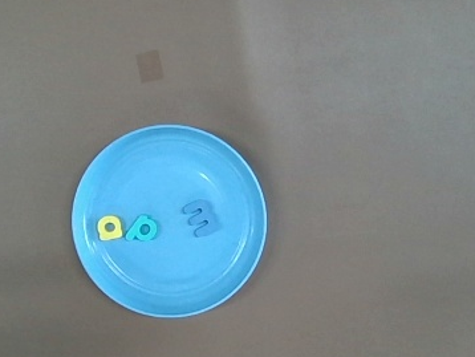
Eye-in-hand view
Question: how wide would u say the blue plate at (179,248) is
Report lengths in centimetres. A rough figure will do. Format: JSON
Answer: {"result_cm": 20}

